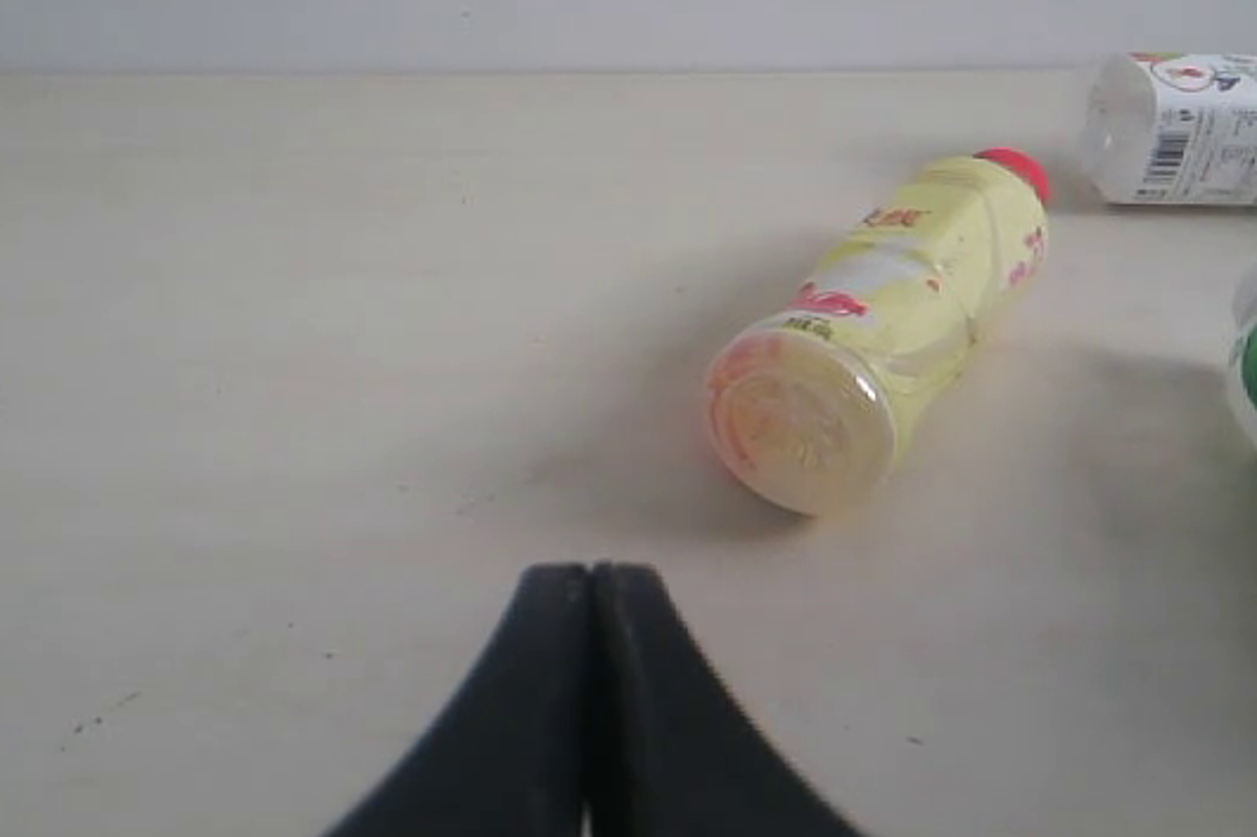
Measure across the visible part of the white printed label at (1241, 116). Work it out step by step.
True size ≈ 6.8 cm
Endpoints: (1241, 55), (1241, 205)
Size in the image = 205 − 55 = 150 px
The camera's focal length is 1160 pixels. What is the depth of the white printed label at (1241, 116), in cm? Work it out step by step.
Depth = focal length × true size ÷ size in the image = 1160 × 6.8 ÷ 150 = 52.6 cm
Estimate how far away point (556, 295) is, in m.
0.48
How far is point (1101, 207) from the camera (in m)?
0.55
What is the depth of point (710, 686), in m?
0.09
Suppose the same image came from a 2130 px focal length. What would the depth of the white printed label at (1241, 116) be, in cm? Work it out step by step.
Depth = focal length × true size ÷ size in the image = 2130 × 6.8 ÷ 150 = 96.6 cm
